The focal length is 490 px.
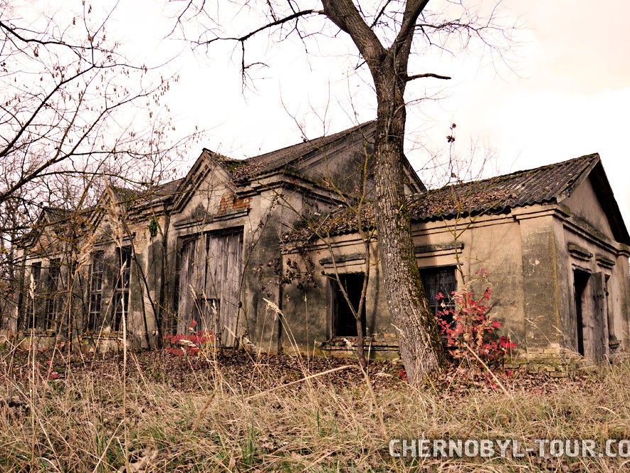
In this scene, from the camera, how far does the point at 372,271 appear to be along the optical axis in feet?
33.8

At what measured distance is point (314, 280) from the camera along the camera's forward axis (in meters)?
11.0

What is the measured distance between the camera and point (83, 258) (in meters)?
3.07

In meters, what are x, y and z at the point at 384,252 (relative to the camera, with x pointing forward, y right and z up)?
(7.73, 1.11, -0.25)

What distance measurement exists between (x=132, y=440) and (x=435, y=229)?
24.9 feet

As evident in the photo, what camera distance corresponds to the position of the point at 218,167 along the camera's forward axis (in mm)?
12601

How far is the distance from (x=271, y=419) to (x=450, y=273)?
6.67 m

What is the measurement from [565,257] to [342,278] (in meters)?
4.50

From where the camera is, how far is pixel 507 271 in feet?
28.7

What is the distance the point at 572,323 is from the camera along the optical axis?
340 inches

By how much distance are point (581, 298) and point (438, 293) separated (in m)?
3.25

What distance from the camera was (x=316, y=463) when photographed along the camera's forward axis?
9.88 feet

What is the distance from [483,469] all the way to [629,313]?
12252 mm

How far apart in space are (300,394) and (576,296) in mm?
7796

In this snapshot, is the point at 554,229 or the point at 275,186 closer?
the point at 554,229

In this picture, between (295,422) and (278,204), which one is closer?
(295,422)

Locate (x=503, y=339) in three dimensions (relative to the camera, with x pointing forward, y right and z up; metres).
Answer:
(8.43, 3.27, -1.78)

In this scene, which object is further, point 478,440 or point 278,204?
point 278,204

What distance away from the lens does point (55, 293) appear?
6.91m

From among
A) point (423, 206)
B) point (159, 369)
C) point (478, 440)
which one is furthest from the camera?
point (423, 206)

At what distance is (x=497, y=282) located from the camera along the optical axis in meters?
8.84

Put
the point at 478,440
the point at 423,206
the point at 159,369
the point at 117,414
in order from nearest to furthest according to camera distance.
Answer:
the point at 478,440, the point at 117,414, the point at 159,369, the point at 423,206

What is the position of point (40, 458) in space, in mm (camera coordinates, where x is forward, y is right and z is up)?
(2926, -1652, -1333)
